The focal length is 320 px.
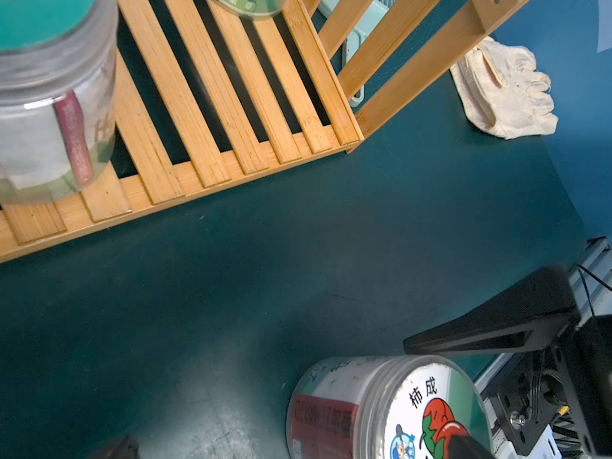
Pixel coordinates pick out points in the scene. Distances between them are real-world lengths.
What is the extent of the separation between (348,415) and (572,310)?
0.107m

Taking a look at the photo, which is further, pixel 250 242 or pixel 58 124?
pixel 250 242

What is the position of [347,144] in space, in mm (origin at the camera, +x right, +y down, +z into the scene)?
(33, -62, 268)

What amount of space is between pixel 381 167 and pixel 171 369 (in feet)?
0.768

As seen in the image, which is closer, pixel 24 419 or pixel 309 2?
pixel 24 419

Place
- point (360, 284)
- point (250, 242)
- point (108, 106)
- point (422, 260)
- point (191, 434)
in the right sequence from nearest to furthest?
point (108, 106), point (191, 434), point (250, 242), point (360, 284), point (422, 260)

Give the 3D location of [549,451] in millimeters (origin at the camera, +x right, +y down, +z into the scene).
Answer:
(249, 213, 324)

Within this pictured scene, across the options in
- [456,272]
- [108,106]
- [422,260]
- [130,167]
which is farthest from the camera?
[456,272]

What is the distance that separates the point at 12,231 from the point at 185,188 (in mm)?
82

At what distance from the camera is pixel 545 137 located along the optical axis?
0.517m

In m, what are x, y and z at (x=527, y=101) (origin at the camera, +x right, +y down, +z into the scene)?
(0.308, -0.165, 0.485)

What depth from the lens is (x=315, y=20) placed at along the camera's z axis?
0.315 m

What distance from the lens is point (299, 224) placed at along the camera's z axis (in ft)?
0.803

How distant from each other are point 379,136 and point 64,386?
296mm

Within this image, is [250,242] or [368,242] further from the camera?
[368,242]

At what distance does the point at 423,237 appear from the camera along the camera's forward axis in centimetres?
31.3

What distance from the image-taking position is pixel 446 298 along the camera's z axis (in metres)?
0.307

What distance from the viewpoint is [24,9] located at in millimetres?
89

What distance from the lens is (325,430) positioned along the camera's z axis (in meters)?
0.162

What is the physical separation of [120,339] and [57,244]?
0.056 metres

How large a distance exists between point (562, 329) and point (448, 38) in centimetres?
16.2

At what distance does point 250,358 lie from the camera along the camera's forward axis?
198mm

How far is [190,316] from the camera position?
18.7 centimetres
